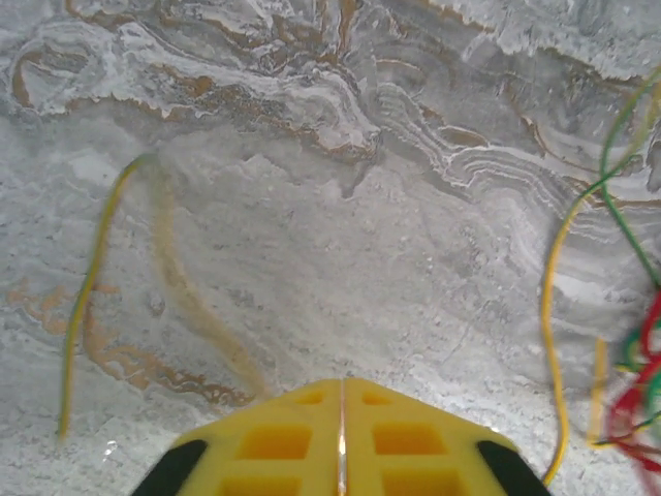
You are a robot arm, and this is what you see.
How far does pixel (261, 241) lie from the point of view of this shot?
11.8 centimetres

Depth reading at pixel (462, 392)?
13.1 centimetres

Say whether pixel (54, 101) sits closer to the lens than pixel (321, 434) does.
Nope

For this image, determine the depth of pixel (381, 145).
12.4 centimetres

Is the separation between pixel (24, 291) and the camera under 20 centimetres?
Yep

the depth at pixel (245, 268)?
11.7 centimetres

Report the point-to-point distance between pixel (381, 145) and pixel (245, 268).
5.5 centimetres

